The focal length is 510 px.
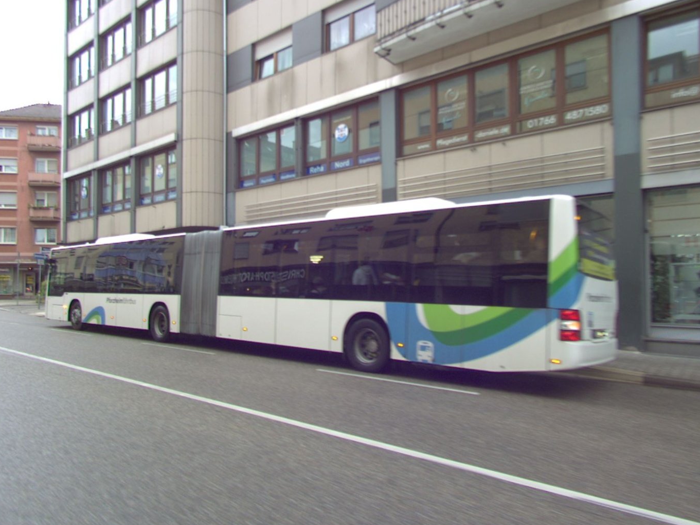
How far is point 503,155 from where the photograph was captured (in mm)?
12736

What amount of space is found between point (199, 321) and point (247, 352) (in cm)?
144

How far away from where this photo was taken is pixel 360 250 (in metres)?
11.8

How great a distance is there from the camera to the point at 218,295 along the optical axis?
1161 cm

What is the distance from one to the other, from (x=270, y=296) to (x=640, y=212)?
7.81m

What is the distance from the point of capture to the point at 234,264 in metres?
11.4

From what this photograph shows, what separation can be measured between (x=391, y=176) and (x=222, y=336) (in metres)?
6.58

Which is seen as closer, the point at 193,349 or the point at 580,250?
the point at 580,250

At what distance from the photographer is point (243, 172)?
1933 centimetres

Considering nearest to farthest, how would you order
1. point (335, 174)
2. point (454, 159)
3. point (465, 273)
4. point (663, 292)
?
point (465, 273), point (663, 292), point (454, 159), point (335, 174)

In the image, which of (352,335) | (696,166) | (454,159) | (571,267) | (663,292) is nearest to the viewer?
(571,267)

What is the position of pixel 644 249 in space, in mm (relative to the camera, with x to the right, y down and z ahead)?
(5969, -249, 10779)

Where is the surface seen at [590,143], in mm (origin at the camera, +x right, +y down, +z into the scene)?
(5247, -2532, 11570)

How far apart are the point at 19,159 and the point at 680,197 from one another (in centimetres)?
5262

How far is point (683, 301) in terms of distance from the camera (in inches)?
437

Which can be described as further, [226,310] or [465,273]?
[226,310]

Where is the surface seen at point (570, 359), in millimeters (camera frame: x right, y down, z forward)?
(2869, 1228, 6835)

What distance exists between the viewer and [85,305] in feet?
51.5

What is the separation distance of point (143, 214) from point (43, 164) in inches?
1337

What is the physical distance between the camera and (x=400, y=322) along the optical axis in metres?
8.44

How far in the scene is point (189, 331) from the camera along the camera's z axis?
12.3 meters

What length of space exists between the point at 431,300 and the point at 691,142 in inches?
257

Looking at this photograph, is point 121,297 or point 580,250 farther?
point 121,297
